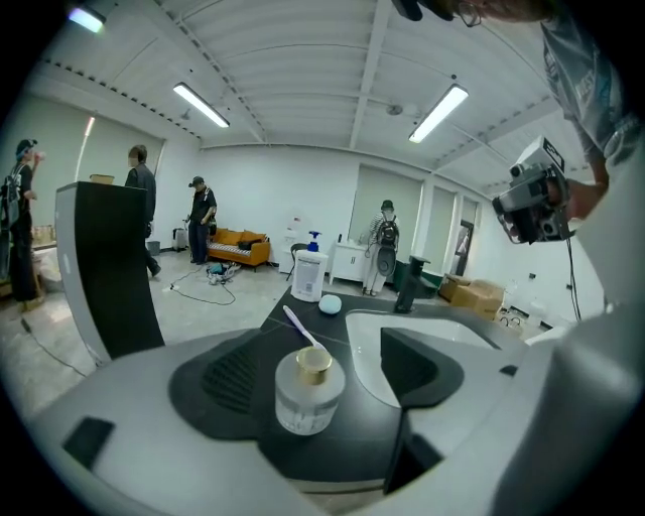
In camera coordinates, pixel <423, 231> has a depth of 9.9 ft.
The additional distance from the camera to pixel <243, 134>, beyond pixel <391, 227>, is 1.1 ft.
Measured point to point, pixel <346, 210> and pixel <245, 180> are 7.5 ft apart.
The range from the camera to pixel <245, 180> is 9.5 ft.
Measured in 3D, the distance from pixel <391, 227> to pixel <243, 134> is 11.9 ft.
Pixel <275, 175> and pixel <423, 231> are 11.3 ft apart.
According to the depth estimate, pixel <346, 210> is 9.8 ft from the camera.
